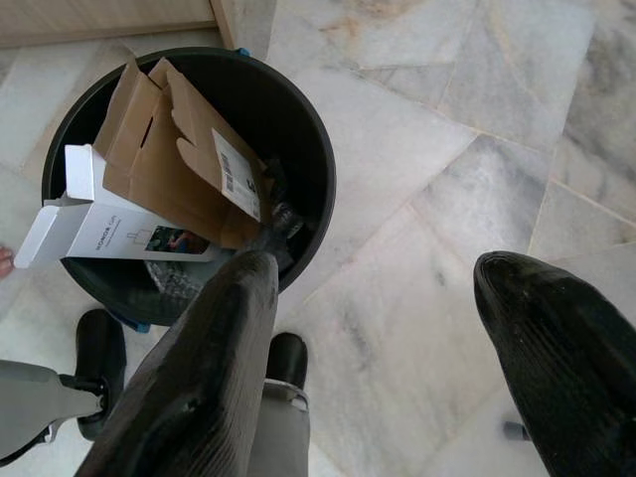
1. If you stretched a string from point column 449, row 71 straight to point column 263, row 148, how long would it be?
Roughly 36.9 centimetres.
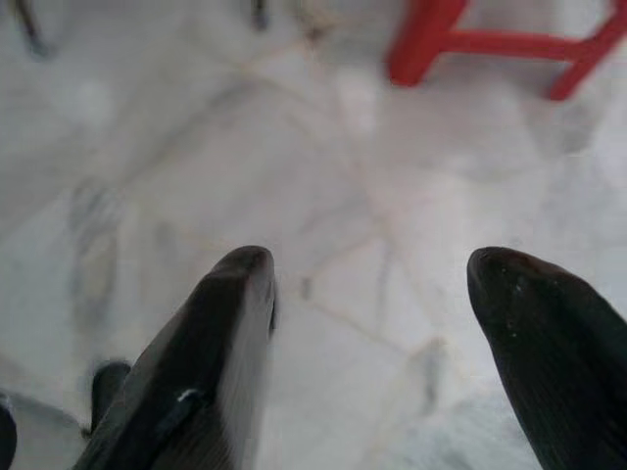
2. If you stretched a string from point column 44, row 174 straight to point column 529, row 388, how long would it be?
Roughly 82.3 centimetres.
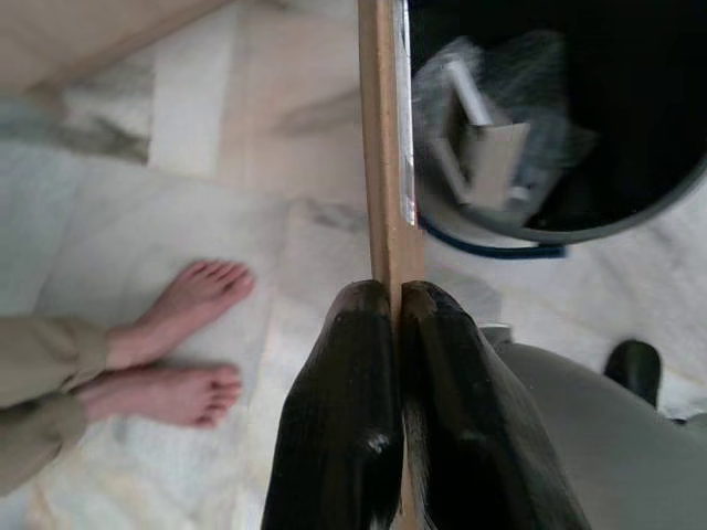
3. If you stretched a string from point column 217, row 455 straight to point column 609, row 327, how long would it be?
Roughly 59.7 centimetres.
